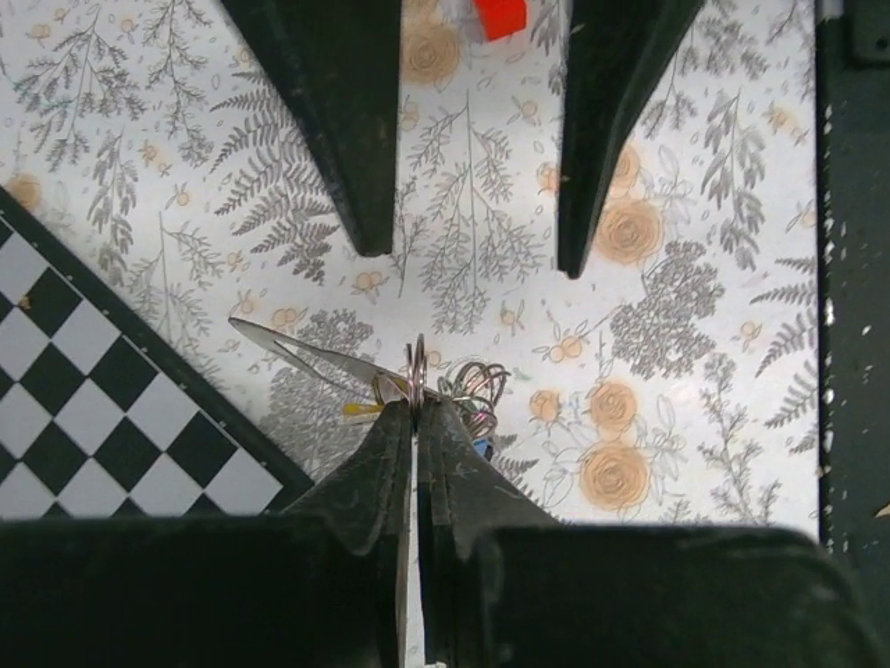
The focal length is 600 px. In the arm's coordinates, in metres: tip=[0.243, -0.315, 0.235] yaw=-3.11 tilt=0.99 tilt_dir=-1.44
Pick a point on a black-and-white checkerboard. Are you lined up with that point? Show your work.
Black-and-white checkerboard: at (25, 411)
Spot straight below the gripper: (483, 408)
Error right in the picture: about -0.295 m
Error up in the picture: about -0.002 m
Picture right, in the arm's axes = (cos(yaw), sin(yaw)) = (cos(-3.11), sin(-3.11)) = (-1.000, -0.032)
Picture up, in the arm's axes = (-sin(yaw), cos(yaw)) = (0.032, -1.000)
Move = error right * picture right + error up * picture up = -0.295 * (-1.000, -0.032) + (-0.002) * (0.032, -1.000) = (0.295, 0.011) m
New position = tip + move = (0.243, -0.315) + (0.295, 0.011) = (0.538, -0.304) m
Length of the move = sqrt(0.295^2 + 0.011^2) = 0.295 m
Lined up (within 0.02 m)? 0.295 >= 0.02, so no
